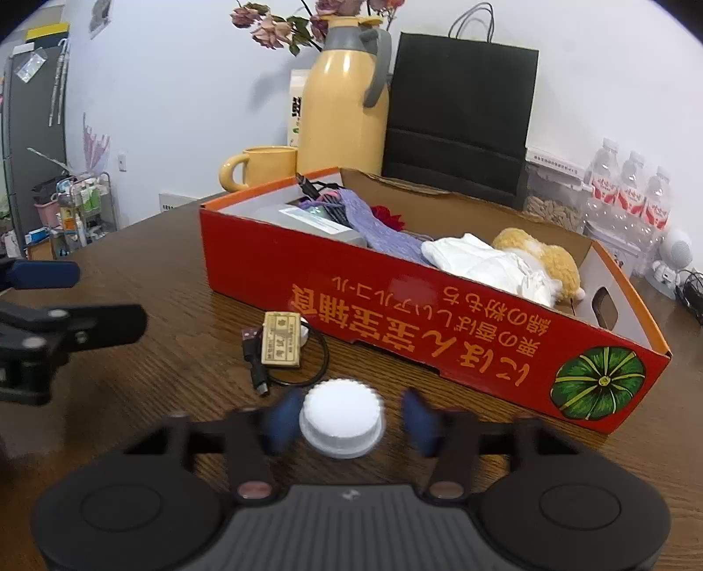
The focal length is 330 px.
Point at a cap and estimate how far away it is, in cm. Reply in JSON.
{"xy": [341, 411], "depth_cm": 13.8}
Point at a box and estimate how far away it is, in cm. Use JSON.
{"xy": [439, 316], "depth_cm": 17.1}
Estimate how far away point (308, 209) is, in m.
0.27
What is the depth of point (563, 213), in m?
0.42
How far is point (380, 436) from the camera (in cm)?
14.5
